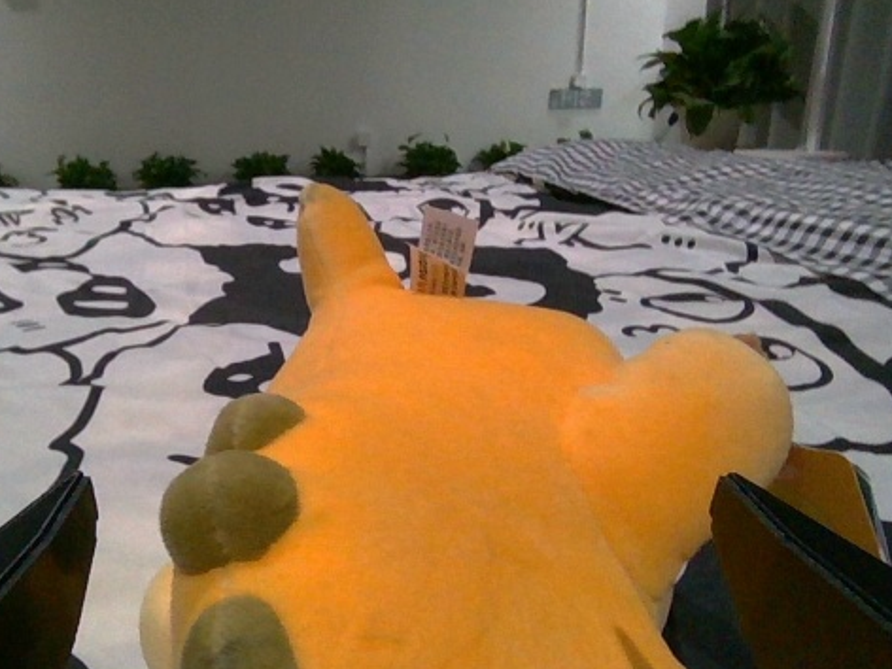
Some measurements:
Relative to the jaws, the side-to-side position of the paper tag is 3.1cm to the right.
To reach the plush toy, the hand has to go right.
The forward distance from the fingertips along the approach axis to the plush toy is 3.4cm.
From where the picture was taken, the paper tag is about 27.7cm away.
